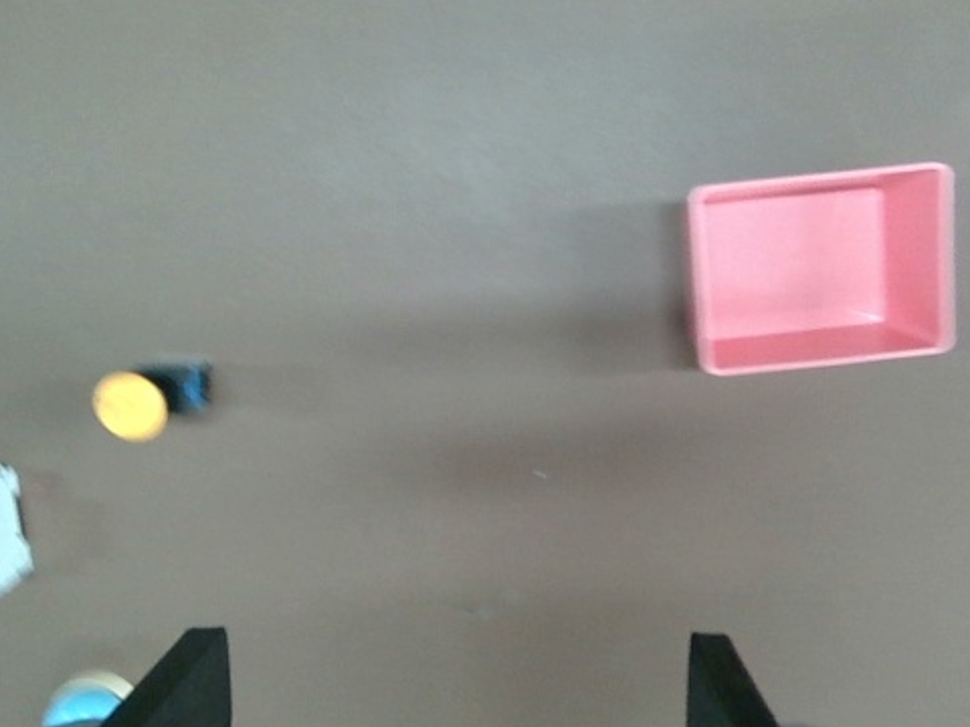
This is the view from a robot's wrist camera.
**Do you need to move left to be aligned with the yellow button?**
Yep.

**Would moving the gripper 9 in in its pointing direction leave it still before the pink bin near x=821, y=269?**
Yep.

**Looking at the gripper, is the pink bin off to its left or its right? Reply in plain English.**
I'd say right.

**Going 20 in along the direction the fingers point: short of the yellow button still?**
Nope.

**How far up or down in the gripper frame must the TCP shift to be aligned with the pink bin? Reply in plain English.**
Around 3.3 in up, I think.

